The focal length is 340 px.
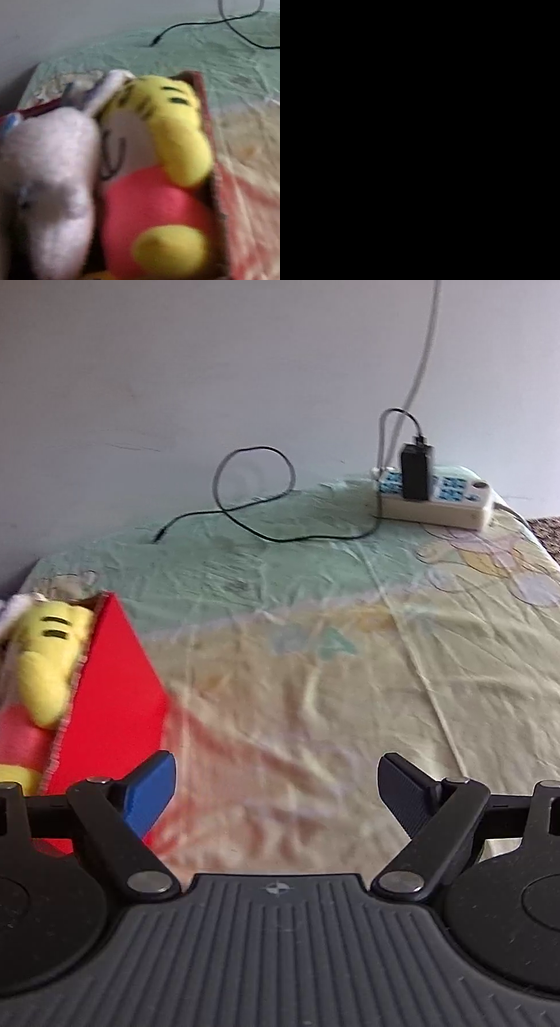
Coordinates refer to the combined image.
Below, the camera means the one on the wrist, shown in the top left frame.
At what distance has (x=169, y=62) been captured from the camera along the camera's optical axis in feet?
1.753

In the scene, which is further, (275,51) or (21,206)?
(275,51)

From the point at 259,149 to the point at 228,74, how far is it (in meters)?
0.154

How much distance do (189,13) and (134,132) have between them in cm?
45.9

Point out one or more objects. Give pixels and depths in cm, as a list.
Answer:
- pale pink plush toy (29,195): 21.3 cm
- yellow-and-red tiger plush (159,173): 21.1 cm

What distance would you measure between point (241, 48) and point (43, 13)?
365 mm

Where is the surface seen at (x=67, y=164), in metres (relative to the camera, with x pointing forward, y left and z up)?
(0.208, 0.045, -0.013)

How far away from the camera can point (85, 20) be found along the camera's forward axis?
617mm

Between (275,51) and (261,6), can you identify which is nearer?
(275,51)

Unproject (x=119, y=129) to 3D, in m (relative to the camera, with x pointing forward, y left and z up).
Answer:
(0.237, 0.014, 0.008)

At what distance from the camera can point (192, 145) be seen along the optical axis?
19.9cm

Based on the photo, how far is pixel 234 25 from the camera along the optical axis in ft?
1.882

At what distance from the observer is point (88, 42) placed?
0.647m

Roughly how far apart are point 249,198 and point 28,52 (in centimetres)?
52.9

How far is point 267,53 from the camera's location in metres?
0.494

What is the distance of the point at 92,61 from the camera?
601mm

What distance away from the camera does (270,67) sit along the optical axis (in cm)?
46.6

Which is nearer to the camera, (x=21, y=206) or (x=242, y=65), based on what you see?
(x=21, y=206)
